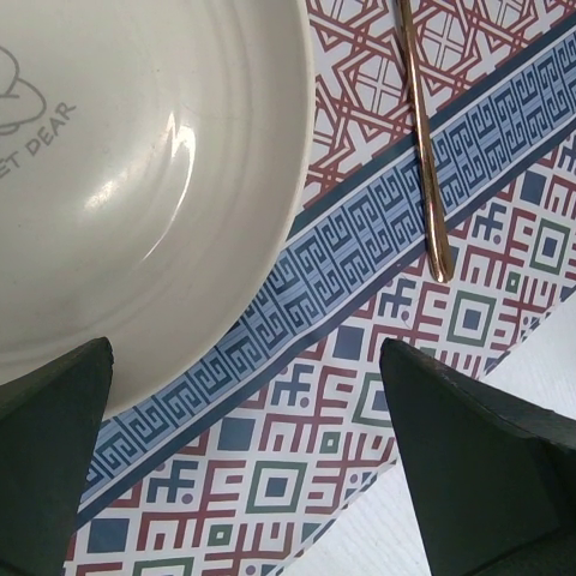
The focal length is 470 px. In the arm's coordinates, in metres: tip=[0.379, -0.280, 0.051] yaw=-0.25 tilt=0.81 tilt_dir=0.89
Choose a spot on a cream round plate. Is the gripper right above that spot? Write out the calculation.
Cream round plate: at (43, 240)
Spot straight below the gripper: (209, 326)
Error right in the image ≈ -0.056 m
Error up in the image ≈ 0.034 m
Image right, in the arm's axes = (cos(yaw), sin(yaw)) = (cos(-0.25), sin(-0.25)) = (0.969, -0.247)
Image up, in the arm's axes = (-sin(yaw), cos(yaw)) = (0.247, 0.969)
Move = error right × image right + error up × image up = -0.056 × (0.969, -0.247) + 0.034 × (0.247, 0.969) = (-0.046, 0.047) m
New position = tip + move = (0.379, -0.280) + (-0.046, 0.047) = (0.333, -0.233) m
Length of the move = √((-0.046)² + 0.047²) = 0.066 m
Lined up (within 0.02 m)? 0.066 ≥ 0.02, so no
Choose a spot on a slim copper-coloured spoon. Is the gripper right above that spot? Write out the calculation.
Slim copper-coloured spoon: at (425, 156)
Spot straight below the gripper: (209, 326)
Error right in the image ≈ 0.099 m
Error up in the image ≈ 0.066 m
Image right, in the arm's axes = (cos(yaw), sin(yaw)) = (cos(-0.25), sin(-0.25)) = (0.969, -0.247)
Image up, in the arm's axes = (-sin(yaw), cos(yaw)) = (0.247, 0.969)
Move = error right × image right + error up × image up = 0.099 × (0.969, -0.247) + 0.066 × (0.247, 0.969) = (0.112, 0.040) m
New position = tip + move = (0.379, -0.280) + (0.112, 0.040) = (0.491, -0.240) m
Length of the move = √(0.112² + 0.040²) = 0.119 m
Lined up (within 0.02 m)? 0.119 ≥ 0.02, so no
